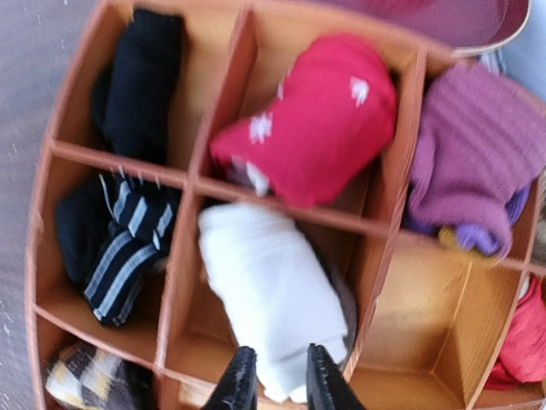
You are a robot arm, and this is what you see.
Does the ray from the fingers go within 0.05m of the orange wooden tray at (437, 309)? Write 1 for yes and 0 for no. 0
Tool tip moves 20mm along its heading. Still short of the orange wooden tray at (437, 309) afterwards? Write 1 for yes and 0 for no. 1
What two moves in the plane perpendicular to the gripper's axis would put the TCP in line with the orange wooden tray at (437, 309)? 0.098m to the right / 0.035m down
